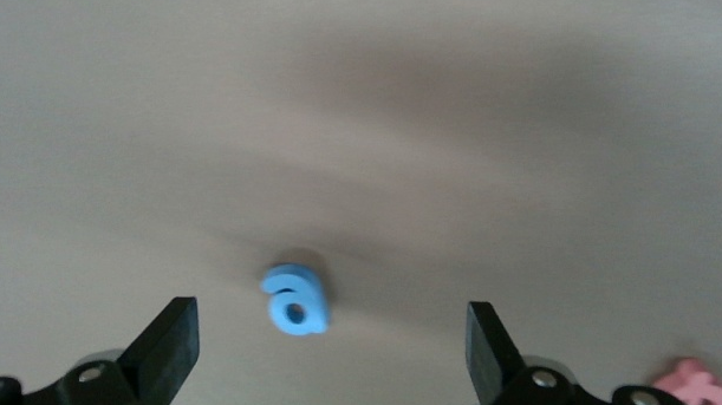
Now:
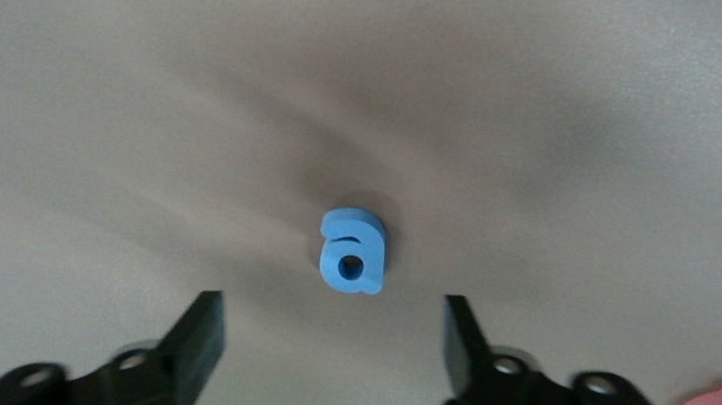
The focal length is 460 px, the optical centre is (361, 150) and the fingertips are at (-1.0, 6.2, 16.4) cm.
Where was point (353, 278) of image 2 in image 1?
[300, 322]
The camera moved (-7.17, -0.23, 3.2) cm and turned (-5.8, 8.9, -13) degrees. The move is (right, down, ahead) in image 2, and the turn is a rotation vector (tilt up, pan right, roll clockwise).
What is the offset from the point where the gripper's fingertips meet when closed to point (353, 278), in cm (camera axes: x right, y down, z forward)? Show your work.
In image 1: (300, 322)
Lens distortion: small
Without the rotation = (300, 322) rotated by (5.8, -8.9, 13) degrees = (196, 250)
Shift in x = 196 - 353 = -157 px
Pixels from centre = 196 - 361 = -165 px
Depth = (focal length * move right - pixels from centre * move ahead) / shift = (460 * (-7.17) - (-165) * 3.2) / (-157) = (-3298.2 - (-528)) / (-157) = -2770.2 / (-157) = 17.6 cm
Right of the camera = (x - centre x) * depth / focal length = (353 - 361) * 17.6 / 460 = -0.3 cm
Down from the camera = (y - centre y) * depth / focal length = (278 - 150) * 17.6 / 460 = 4.9 cm
From the fingertips = (right, down, depth) - fingertips = (-0.3, 4.9, 17.6) - (-1.0, 6.2, 16.4) = (0.7, -1.3, 1.2) cm
If I closed now, would that point be between the fingertips? maybe
